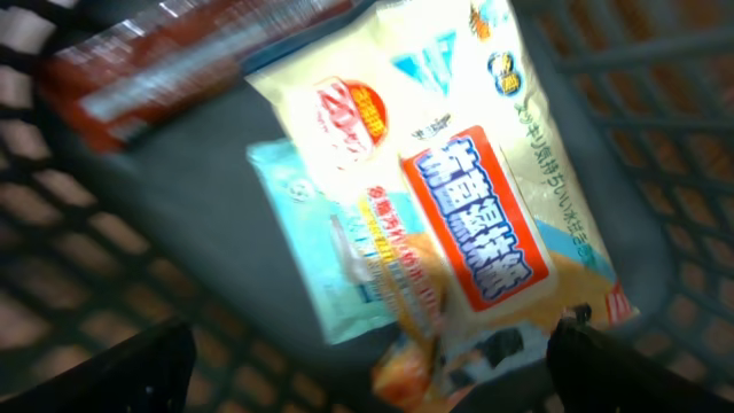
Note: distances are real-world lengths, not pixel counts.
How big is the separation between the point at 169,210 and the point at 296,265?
8.1 centimetres

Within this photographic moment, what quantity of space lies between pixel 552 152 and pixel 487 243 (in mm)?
53

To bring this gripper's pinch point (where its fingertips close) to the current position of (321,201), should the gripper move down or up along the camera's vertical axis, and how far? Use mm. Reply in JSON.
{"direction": "up", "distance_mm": 37}

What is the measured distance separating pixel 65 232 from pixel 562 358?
21.1 cm

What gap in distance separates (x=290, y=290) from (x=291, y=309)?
0.49 inches

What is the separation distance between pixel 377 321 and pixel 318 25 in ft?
0.544

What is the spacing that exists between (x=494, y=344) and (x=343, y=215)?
0.343 feet

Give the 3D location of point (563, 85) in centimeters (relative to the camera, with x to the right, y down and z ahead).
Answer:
(10.5, -6.6, 20.0)

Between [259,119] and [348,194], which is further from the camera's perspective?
[259,119]

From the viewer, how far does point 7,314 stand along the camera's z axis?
0.458 ft

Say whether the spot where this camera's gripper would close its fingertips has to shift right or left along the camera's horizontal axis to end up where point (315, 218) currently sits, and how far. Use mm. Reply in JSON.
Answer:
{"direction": "left", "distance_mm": 28}

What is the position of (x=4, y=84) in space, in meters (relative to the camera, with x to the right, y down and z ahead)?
(-0.169, -0.057, 0.171)

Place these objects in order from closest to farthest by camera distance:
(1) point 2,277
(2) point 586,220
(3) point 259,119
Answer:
(1) point 2,277 < (2) point 586,220 < (3) point 259,119

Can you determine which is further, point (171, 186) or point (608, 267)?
point (171, 186)

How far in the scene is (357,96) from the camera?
17.5 cm

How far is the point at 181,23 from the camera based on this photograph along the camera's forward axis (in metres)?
0.178

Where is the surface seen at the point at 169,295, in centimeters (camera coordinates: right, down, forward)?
(-10.8, 4.7, 20.0)

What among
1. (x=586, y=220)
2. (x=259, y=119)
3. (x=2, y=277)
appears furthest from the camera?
(x=259, y=119)

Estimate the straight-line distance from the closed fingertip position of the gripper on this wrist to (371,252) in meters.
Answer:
0.086

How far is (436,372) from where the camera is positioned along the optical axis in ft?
0.662

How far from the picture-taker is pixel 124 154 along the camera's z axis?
208 mm

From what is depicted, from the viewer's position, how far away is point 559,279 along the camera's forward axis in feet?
0.614

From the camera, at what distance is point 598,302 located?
7.54 inches

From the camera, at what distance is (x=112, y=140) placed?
7.67 inches

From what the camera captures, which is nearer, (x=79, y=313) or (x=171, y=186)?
(x=79, y=313)

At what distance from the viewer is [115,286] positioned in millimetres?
179

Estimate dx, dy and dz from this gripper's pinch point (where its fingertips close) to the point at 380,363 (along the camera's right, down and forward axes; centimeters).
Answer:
(0.8, 7.1, 15.4)
